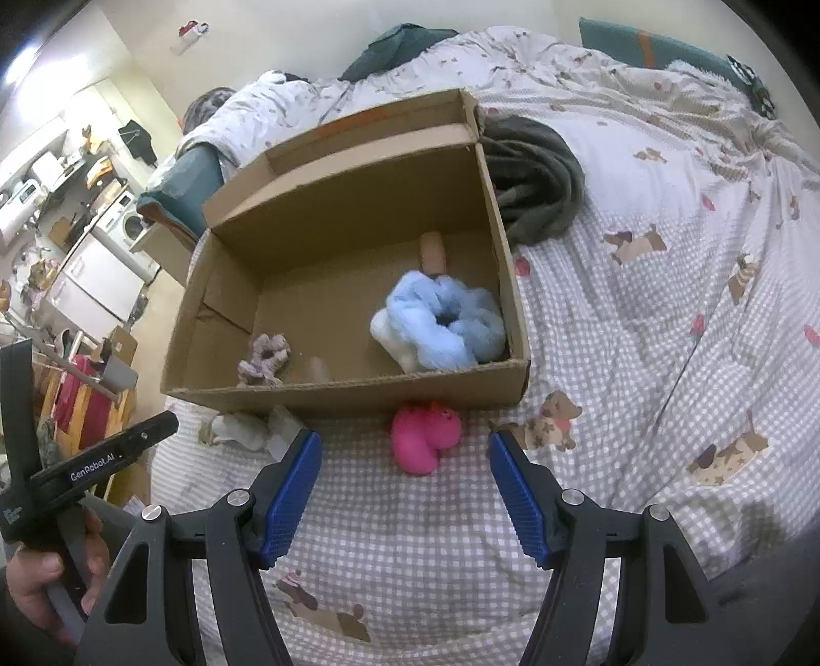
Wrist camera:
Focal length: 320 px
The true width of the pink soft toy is 4.4 centimeters.
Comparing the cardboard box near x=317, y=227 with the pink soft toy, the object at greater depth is the cardboard box.
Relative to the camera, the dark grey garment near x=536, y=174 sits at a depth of 26.0 centimeters.
